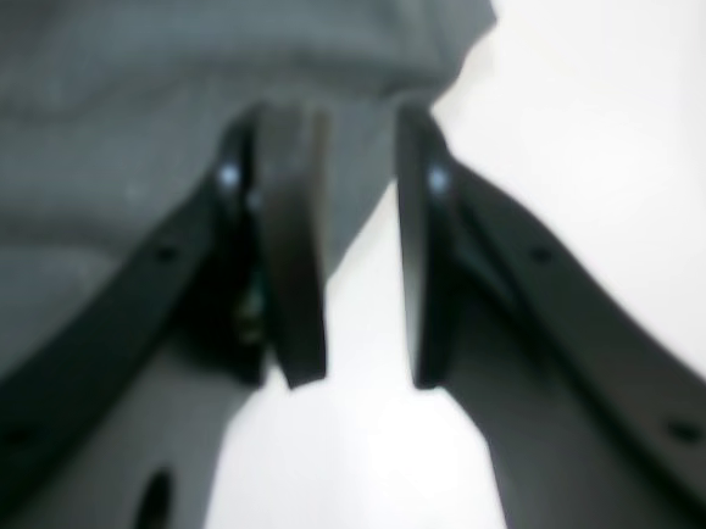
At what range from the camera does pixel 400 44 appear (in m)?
0.199

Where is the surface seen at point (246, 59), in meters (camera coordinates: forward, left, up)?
(0.180, 0.029, 0.057)

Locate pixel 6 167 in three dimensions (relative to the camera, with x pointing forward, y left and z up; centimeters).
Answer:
(15.7, 8.2, 2.3)

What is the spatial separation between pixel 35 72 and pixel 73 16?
1.7 centimetres

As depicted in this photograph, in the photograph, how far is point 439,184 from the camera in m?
0.091

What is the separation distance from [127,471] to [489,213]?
0.171 ft

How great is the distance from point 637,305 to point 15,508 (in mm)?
239

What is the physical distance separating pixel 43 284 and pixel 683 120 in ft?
0.763

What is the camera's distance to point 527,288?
7.6 cm

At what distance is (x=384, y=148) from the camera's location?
20.0 cm

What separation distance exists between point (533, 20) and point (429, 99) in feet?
0.168

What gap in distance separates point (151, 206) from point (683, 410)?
13.9 cm

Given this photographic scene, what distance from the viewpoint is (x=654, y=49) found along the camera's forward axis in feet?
0.811

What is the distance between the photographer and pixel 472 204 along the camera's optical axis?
0.090m

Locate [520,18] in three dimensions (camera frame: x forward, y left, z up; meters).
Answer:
(0.218, -0.056, 0.083)

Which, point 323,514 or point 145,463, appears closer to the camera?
point 145,463

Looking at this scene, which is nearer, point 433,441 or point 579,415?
point 579,415

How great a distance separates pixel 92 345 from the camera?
0.230 ft

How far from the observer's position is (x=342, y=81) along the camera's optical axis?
19.3cm

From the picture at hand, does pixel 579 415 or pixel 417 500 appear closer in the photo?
pixel 579 415

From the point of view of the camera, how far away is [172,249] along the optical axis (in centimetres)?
8.8
